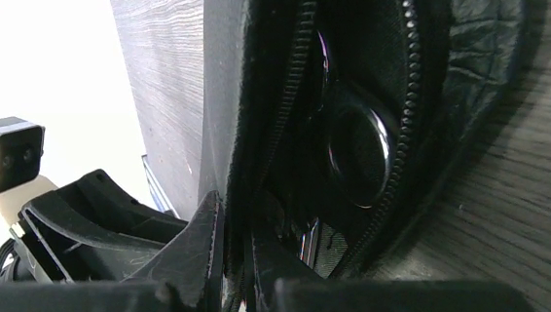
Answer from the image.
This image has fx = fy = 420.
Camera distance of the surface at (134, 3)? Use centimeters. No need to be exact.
The surface at (134, 3) appears at a camera distance of 39 cm.
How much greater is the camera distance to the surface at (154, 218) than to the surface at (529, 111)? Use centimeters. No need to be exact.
Seen from the camera, the surface at (154, 218) lies further off than the surface at (529, 111) by about 22 cm.
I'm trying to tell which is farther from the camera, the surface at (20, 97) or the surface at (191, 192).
Checking the surface at (20, 97) against the surface at (191, 192), the farther from the camera turns out to be the surface at (20, 97).
